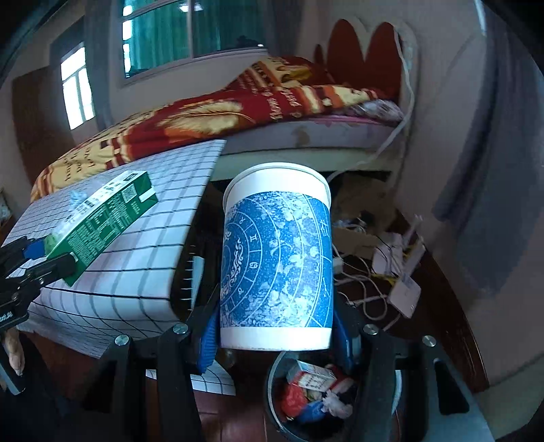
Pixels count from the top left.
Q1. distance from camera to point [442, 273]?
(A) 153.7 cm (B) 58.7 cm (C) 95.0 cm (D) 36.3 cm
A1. (B) 58.7 cm

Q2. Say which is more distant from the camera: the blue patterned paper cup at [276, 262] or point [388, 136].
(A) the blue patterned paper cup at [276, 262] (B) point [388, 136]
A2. (B) point [388, 136]

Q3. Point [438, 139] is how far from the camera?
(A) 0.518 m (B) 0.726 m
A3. (A) 0.518 m

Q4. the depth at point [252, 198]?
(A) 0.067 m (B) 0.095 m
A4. (B) 0.095 m

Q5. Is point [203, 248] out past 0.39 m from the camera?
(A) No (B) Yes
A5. (B) Yes

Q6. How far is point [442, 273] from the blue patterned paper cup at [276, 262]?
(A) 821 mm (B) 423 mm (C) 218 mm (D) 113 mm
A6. (A) 821 mm

